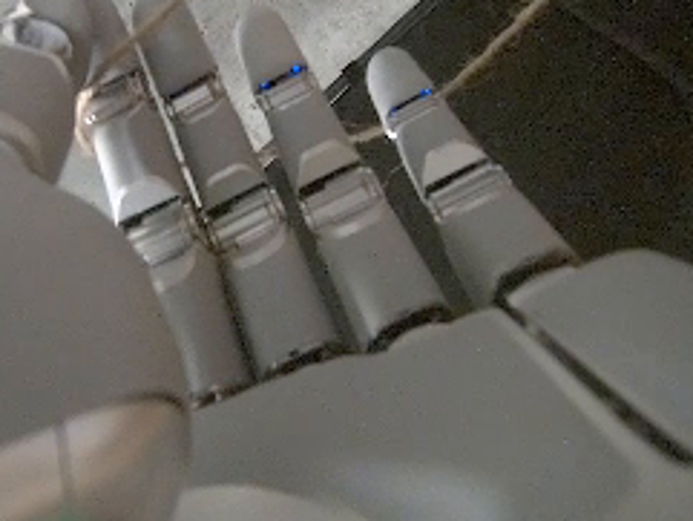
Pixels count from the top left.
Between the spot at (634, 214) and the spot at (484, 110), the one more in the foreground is the spot at (634, 214).
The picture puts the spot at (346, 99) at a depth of 35.3 inches.
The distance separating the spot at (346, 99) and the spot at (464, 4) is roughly 7.3 inches.
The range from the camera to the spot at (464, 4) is 33.4 inches.
